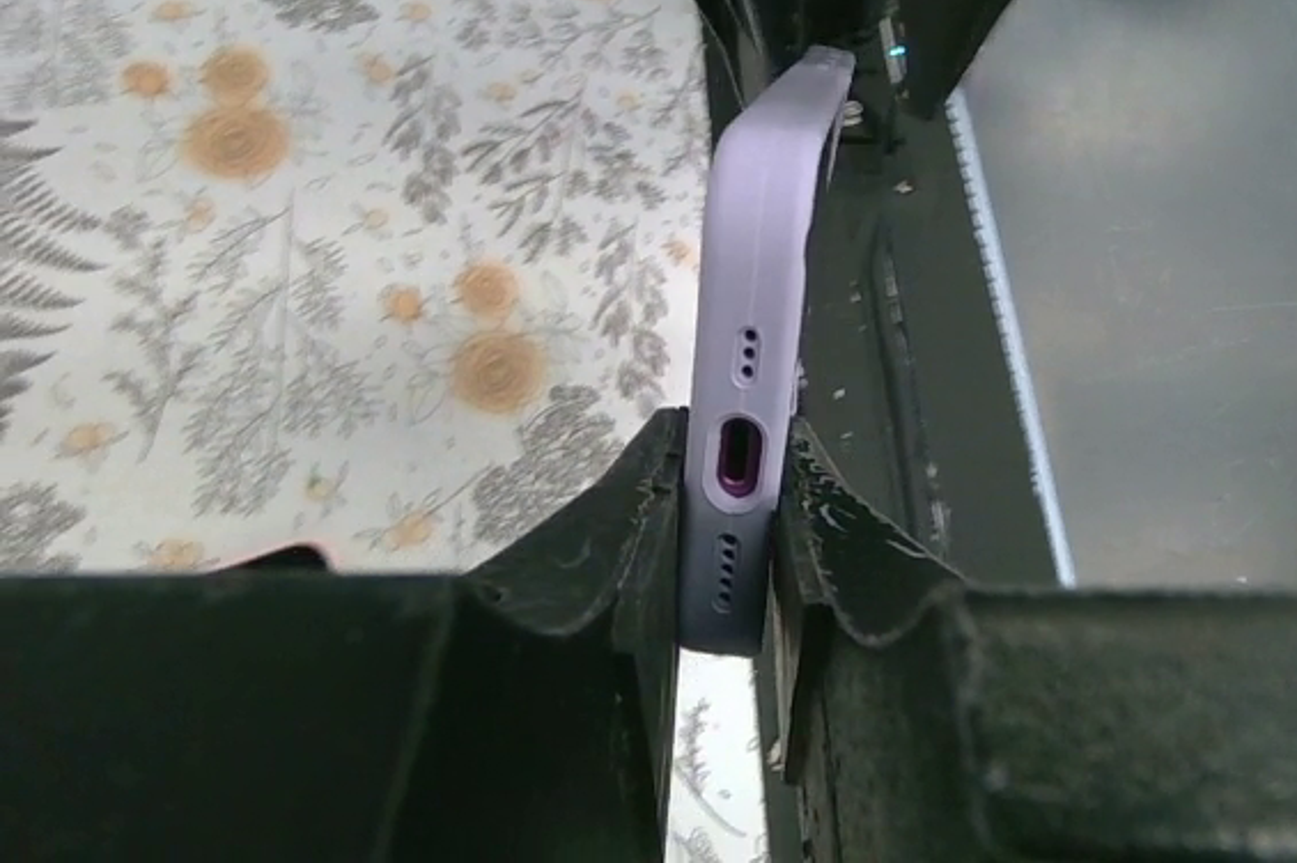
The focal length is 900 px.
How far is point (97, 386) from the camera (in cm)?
36.4
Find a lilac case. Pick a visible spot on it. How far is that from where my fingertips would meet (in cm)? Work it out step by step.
Where the fingertips would meet: at (726, 436), depth ≈ 14.9 cm
Lilac case: at (767, 168), depth ≈ 9.6 cm
Forward = object depth − fingertip depth = 9.6 − 14.9 = -5.3 cm
Right of the fingertips ≈ 0.5 cm
Down from the fingertips ≈ -3.6 cm
Distance = √(forward² + right² + down²) = √((-5.3)² + 0.5² + (-3.6)²) = 6.4 cm
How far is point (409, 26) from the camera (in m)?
0.483
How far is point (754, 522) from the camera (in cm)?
10.7
